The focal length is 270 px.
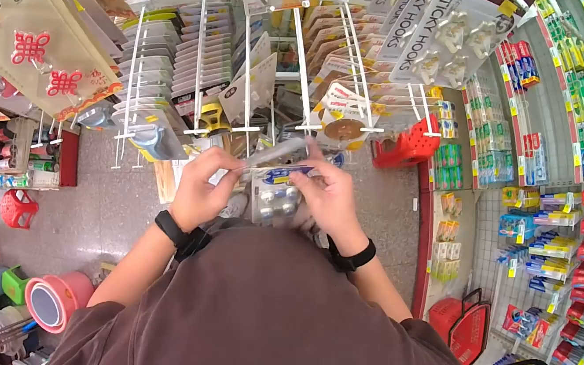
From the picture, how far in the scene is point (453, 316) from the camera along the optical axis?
127.7 centimetres

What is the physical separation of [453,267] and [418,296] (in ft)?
1.014

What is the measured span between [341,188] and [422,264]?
1.511 m

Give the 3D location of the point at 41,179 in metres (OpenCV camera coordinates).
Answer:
(-1.584, -0.010, 1.189)

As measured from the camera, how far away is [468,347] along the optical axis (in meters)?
1.250

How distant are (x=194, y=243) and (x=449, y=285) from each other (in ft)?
5.781

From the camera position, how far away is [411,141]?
1.340 m

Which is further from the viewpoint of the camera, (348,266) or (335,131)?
(335,131)

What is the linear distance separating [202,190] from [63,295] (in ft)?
4.957

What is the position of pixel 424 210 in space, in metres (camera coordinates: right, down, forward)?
(0.879, 0.185, 1.625)

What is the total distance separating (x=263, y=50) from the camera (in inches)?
16.89

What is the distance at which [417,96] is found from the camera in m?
0.467

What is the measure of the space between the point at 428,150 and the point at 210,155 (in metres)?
1.302

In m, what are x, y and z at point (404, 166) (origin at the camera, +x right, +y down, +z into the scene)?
(0.752, -0.099, 1.688)

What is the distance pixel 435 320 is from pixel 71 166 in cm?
245.7

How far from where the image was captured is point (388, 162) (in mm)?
1606

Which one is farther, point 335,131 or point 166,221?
point 335,131

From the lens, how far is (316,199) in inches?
14.79

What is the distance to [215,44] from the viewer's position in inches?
16.01

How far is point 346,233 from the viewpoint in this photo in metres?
0.386
